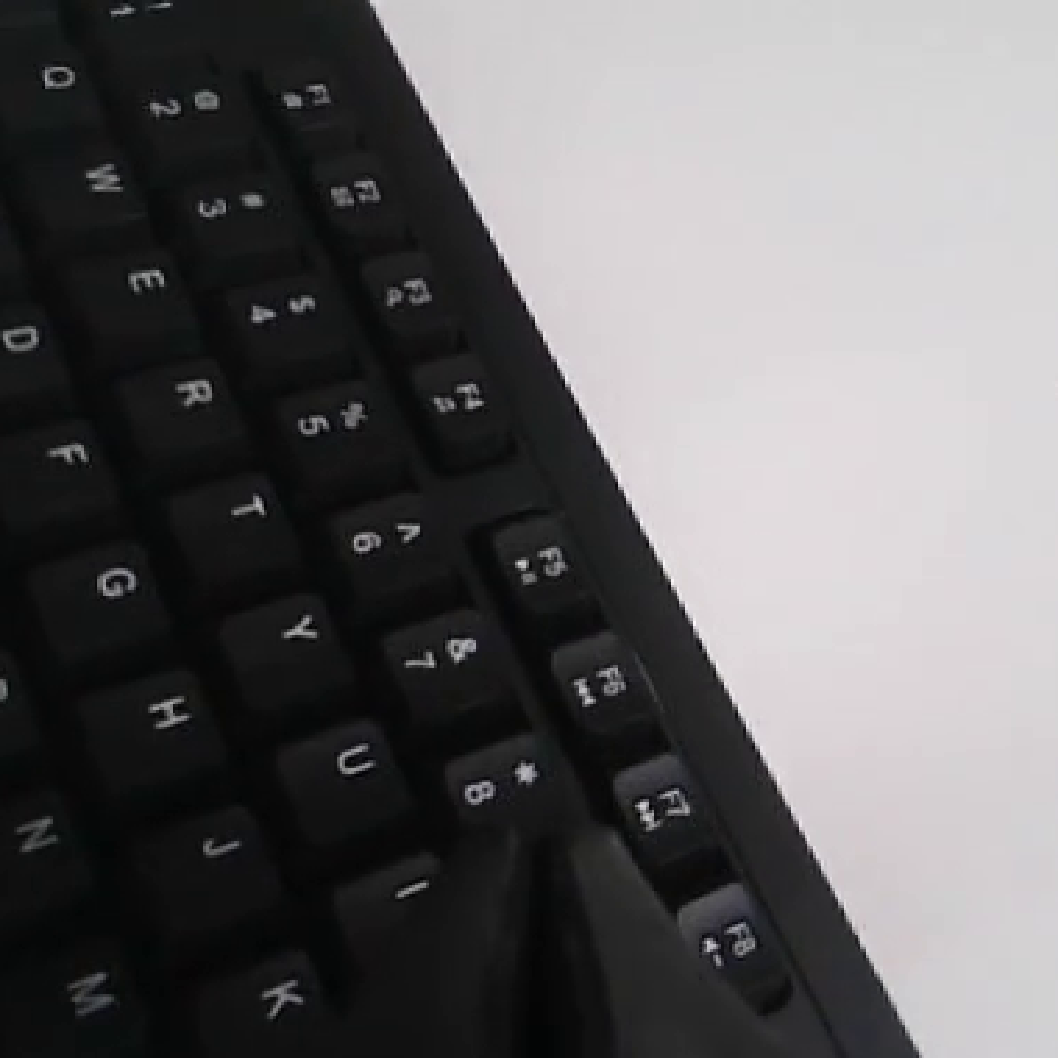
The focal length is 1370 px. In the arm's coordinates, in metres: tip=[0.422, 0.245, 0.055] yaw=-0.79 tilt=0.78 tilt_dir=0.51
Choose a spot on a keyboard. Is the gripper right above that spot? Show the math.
Keyboard: at (140, 544)
Where the gripper would land: (415, 1043)
Gap right in the picture ≈ -0.039 m
Gap up in the picture ≈ 0.063 m
Picture right, in the arm's axes = (cos(yaw), sin(yaw)) = (cos(-0.79), sin(-0.79)) = (0.704, -0.710)
Picture up, in the arm's axes = (-sin(yaw), cos(yaw)) = (0.710, 0.704)
Move = gap right × picture right + gap up × picture up = -0.039 × (0.704, -0.710) + 0.063 × (0.710, 0.704) = (0.017, 0.072) m
Target = tip + move = (0.422, 0.245) + (0.017, 0.072) = (0.439, 0.317) m
Distance to move = √(0.017² + 0.072²) = 0.074 m
Lined up (within 0.02 m)? 0.074 ≥ 0.02, so no
